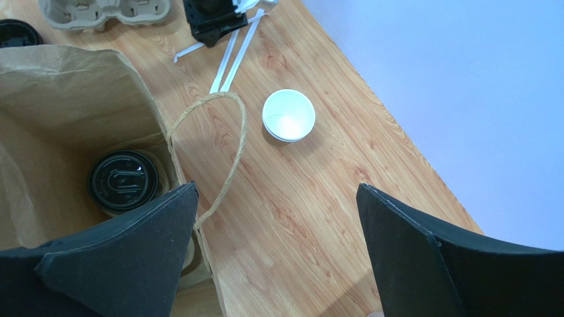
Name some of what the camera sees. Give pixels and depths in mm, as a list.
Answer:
- bag [66, 86]: 254 mm
- takeout coffee [122, 182]: 381 mm

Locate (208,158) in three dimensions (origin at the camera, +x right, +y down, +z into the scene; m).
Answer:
(-0.131, 0.002, 0.532)

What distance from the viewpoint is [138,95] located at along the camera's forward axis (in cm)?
32.0

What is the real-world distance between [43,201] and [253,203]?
0.32 metres

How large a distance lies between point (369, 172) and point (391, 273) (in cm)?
51.5

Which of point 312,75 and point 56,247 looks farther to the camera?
point 312,75

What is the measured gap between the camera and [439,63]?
47.4 centimetres

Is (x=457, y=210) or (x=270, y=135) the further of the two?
(x=457, y=210)

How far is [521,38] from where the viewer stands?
365 mm

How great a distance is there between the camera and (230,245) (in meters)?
0.51

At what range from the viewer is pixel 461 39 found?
0.42m

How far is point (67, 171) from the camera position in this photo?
1.173ft

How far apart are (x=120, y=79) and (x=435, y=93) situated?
0.50 metres

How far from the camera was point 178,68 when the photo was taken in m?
0.56

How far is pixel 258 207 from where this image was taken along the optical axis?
1.749ft

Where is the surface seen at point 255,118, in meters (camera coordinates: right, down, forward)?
(-0.045, -0.078, 0.570)

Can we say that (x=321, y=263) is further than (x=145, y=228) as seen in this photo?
Yes
